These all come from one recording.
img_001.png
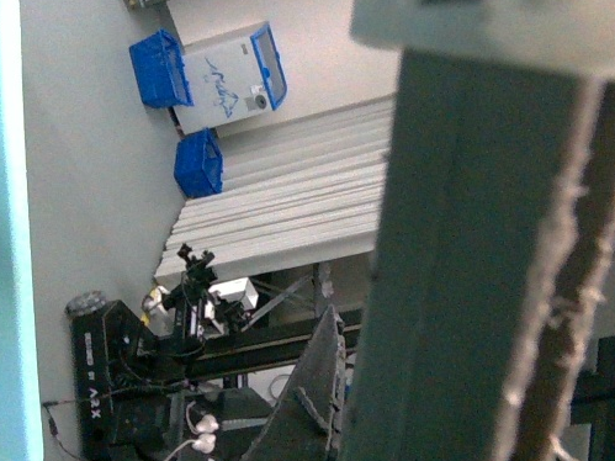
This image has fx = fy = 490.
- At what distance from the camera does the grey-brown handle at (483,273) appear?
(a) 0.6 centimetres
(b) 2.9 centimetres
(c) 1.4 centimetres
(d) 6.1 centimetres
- (d)
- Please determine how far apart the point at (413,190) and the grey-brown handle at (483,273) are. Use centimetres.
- 1.3 centimetres
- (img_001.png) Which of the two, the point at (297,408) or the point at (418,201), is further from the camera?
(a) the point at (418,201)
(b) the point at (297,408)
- (b)
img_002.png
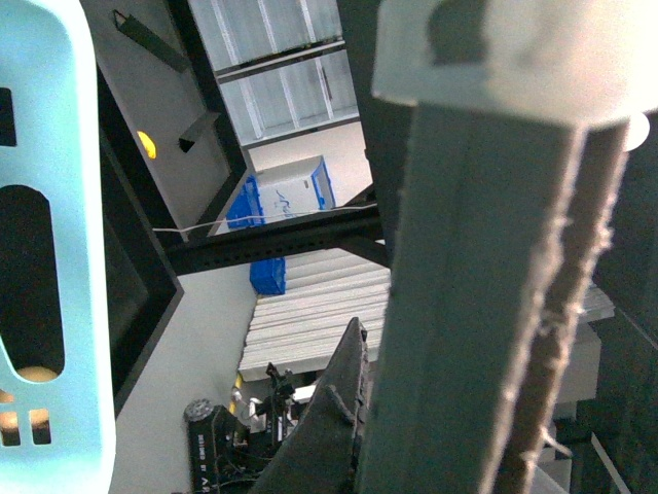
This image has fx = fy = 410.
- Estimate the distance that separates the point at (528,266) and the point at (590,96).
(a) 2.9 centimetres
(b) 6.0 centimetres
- (a)
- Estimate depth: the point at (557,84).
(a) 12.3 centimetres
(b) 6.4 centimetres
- (b)
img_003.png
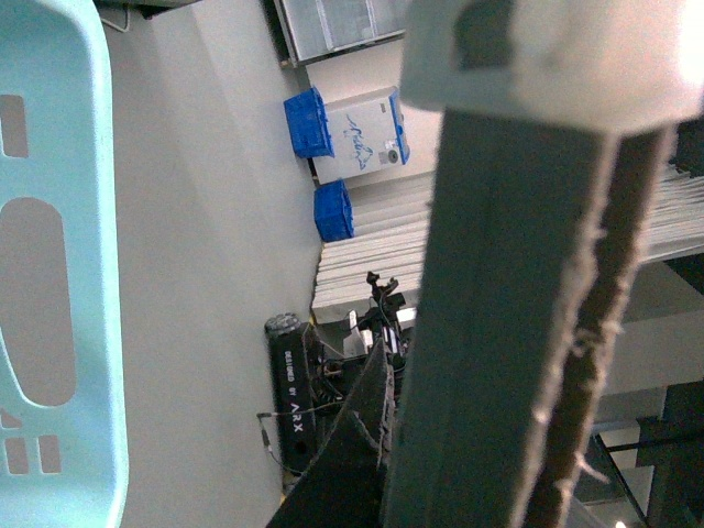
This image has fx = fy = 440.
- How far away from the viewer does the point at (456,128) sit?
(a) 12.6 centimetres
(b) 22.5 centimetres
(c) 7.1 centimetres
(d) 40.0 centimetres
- (c)
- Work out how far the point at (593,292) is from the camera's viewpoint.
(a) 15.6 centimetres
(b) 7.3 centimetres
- (b)
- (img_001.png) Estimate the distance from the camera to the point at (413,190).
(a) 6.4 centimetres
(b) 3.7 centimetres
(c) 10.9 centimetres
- (a)
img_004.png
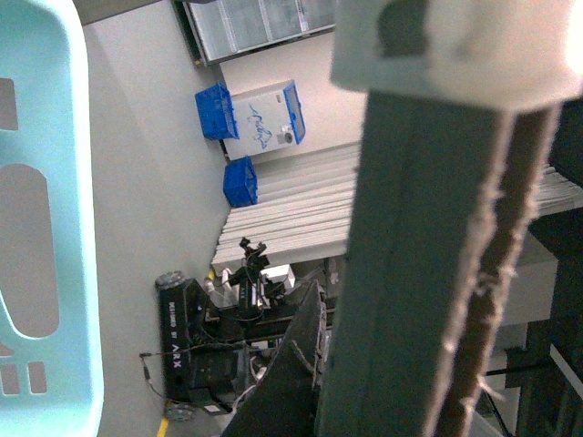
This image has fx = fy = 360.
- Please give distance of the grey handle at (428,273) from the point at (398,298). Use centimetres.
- 0.7 centimetres
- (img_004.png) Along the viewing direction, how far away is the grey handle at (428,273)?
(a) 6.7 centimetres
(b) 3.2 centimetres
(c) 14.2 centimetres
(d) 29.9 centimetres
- (a)
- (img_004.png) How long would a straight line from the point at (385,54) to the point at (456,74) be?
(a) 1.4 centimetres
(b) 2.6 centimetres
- (a)
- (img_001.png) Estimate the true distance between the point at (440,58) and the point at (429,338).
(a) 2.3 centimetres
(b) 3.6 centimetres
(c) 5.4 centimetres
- (b)
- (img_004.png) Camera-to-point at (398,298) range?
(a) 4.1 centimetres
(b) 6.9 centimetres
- (b)
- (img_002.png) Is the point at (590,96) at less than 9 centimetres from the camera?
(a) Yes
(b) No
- (a)
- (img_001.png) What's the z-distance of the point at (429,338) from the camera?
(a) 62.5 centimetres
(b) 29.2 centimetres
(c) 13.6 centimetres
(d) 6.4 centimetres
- (d)
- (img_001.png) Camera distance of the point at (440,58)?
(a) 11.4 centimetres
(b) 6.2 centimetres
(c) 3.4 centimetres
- (b)
